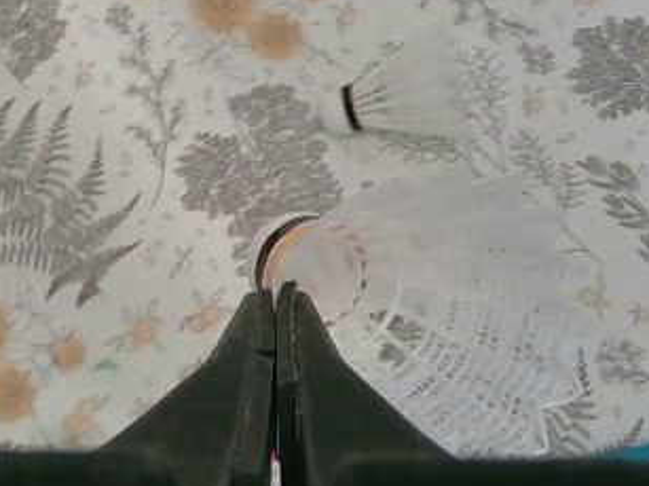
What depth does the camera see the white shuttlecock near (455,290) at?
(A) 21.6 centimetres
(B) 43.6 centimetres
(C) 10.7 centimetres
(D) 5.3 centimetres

B

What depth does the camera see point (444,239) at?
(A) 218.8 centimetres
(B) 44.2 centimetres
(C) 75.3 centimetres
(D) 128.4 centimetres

B

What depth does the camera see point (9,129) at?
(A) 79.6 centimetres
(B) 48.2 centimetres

B

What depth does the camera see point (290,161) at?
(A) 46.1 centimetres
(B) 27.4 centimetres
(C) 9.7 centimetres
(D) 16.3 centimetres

A

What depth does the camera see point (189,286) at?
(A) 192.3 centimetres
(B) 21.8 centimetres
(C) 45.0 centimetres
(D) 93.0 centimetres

C

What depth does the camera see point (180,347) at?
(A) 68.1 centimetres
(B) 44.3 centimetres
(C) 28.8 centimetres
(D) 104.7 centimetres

B

